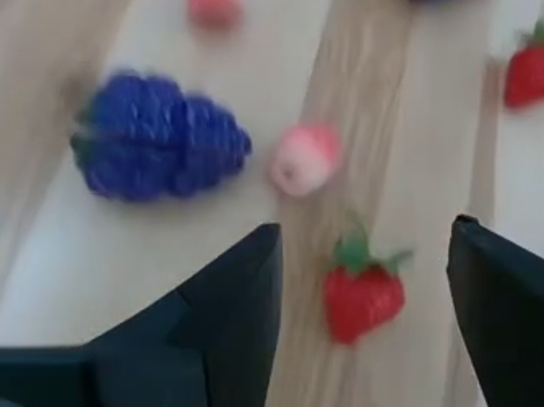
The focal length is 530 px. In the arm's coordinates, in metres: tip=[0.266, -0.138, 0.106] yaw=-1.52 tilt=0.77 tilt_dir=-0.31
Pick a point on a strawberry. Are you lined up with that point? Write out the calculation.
Strawberry: pixel (541, 68)
Spot straight below the gripper: (248, 297)
Offset right in the picture ≈ 0.138 m
Offset up in the picture ≈ 0.111 m
Picture right, in the arm's axes = (cos(yaw), sin(yaw)) = (cos(-1.52), sin(-1.52)) = (0.051, -0.999)
Picture up, in the arm's axes = (-sin(yaw), cos(yaw)) = (0.999, 0.051)
Move = offset right · picture right + offset up · picture up = 0.138 · (0.051, -0.999) + 0.111 · (0.999, 0.051) = (0.118, -0.132) m
Goal = tip + move = (0.266, -0.138) + (0.118, -0.132) = (0.384, -0.270) m
Distance to move = √(0.118² + (-0.132)²) = 0.177 m
Lined up (within 0.02 m)? 0.177 ≥ 0.02, so no
